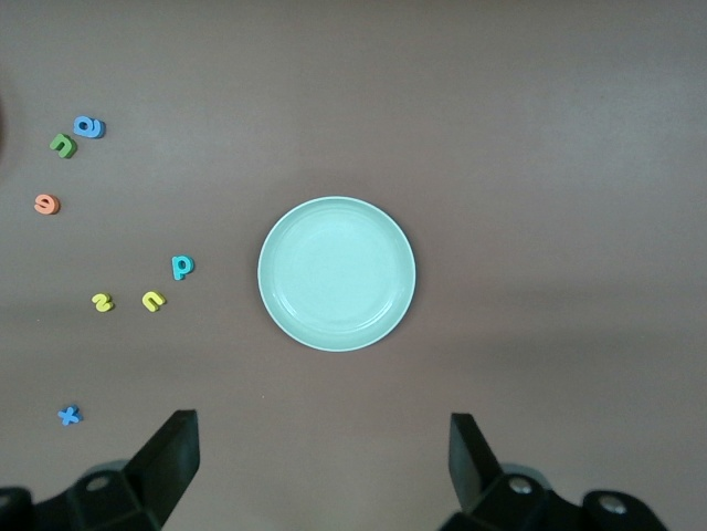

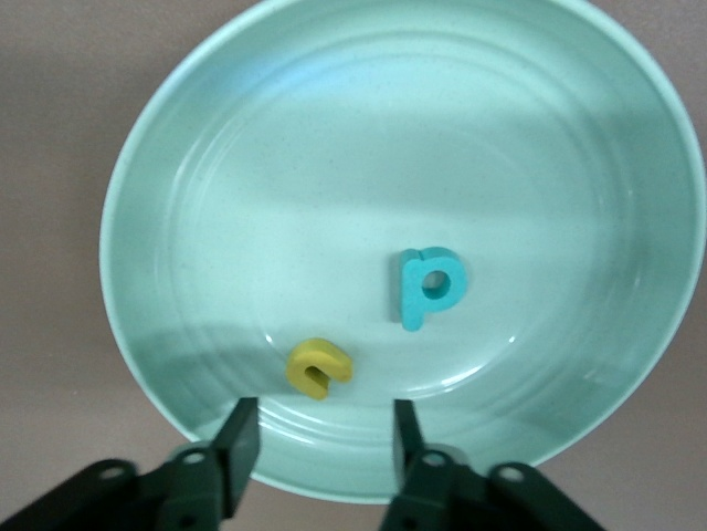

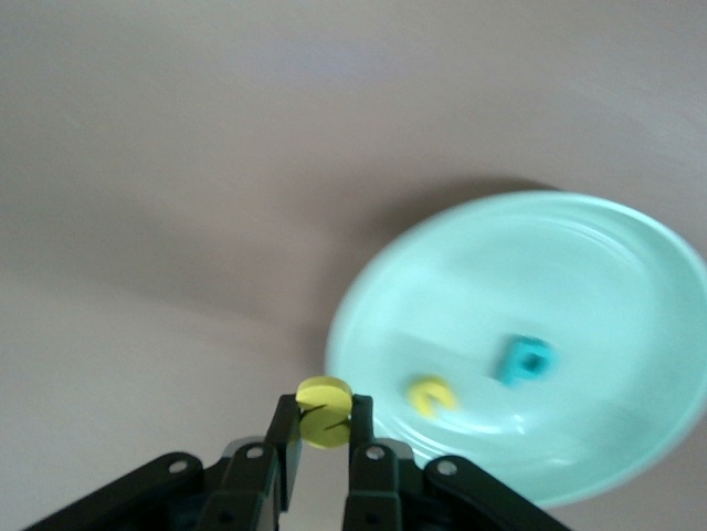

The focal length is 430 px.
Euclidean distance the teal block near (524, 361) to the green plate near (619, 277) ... 6.7cm
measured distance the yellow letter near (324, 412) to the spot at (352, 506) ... 5.8cm
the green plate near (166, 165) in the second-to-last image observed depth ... 12.7cm
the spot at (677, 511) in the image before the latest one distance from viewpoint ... 24.5cm
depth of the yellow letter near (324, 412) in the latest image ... 14.8cm
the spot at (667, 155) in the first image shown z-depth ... 52.9cm
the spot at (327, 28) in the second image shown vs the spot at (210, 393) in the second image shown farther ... the spot at (210, 393) in the second image shown
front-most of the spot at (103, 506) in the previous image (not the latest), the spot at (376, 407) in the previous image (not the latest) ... the spot at (103, 506) in the previous image (not the latest)
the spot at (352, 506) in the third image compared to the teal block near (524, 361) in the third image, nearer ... the spot at (352, 506) in the third image
